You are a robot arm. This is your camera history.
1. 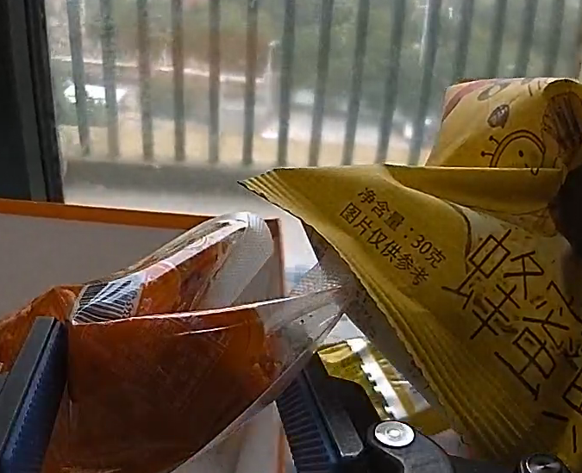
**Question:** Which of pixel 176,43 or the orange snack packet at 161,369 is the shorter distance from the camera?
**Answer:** The orange snack packet at 161,369 is nearer.

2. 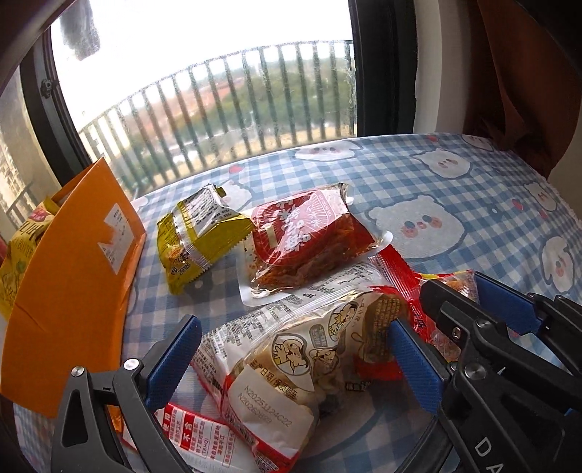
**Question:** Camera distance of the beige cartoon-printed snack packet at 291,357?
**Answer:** Depth: 4 inches.

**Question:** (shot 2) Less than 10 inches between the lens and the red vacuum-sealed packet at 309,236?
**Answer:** Yes.

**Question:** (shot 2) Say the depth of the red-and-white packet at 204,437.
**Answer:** Its depth is about 4 inches.

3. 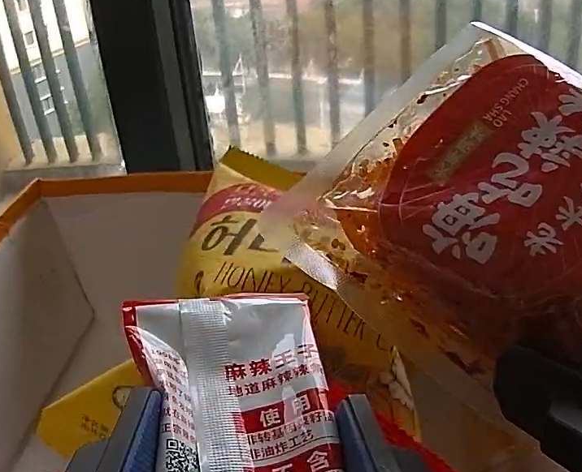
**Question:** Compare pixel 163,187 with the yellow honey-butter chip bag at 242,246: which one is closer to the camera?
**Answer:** Pretty sure it's the yellow honey-butter chip bag at 242,246.

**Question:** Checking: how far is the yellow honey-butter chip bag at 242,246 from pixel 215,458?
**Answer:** Best guess: 4 inches.

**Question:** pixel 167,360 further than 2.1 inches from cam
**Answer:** Yes.

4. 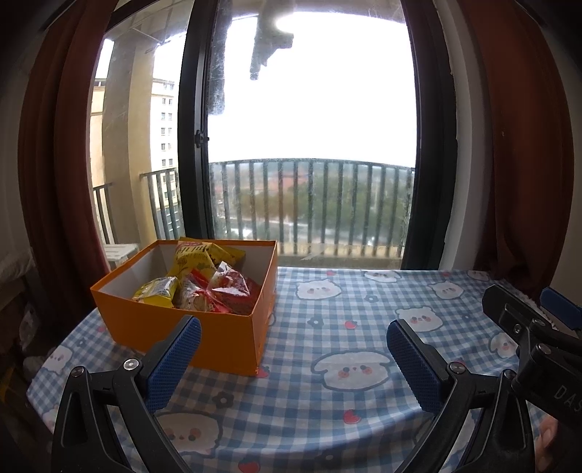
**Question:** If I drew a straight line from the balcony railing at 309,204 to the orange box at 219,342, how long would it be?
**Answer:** Just about 23 inches.

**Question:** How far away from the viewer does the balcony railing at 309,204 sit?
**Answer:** That's 29 inches.

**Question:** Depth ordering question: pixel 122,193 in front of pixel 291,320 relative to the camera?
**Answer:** No.

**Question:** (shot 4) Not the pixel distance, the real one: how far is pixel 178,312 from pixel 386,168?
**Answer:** Around 28 inches, point to point.

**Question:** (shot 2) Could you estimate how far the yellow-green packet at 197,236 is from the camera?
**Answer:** Approximately 7 inches.

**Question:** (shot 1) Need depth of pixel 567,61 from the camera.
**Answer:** It's 24 inches away.

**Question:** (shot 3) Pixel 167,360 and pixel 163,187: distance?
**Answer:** Roughly 6 inches.

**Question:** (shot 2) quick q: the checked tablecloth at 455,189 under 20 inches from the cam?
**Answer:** Yes.

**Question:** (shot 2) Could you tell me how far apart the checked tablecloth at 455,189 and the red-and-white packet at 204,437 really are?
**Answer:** Around 14 inches.

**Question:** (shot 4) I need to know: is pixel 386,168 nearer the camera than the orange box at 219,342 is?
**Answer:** No.

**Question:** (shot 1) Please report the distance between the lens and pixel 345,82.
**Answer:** Estimated at 25 inches.

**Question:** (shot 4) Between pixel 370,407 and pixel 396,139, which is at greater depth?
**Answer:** Pixel 396,139 lies farther out.

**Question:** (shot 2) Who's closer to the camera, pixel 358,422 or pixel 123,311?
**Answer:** That's pixel 358,422.

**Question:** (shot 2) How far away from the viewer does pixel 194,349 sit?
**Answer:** Approximately 4 inches.

